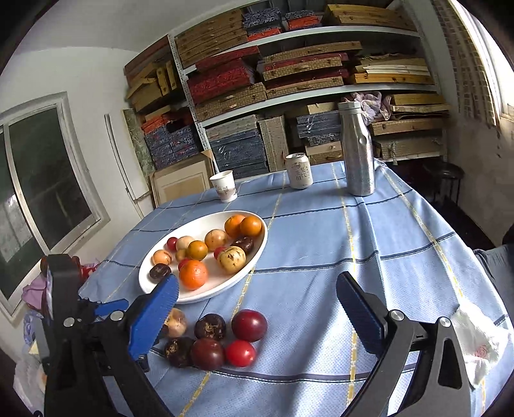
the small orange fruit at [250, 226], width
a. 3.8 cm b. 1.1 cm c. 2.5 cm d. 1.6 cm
a
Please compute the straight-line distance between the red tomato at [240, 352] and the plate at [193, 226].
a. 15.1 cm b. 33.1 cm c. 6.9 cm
b
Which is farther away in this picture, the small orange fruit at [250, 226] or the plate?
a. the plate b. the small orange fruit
a
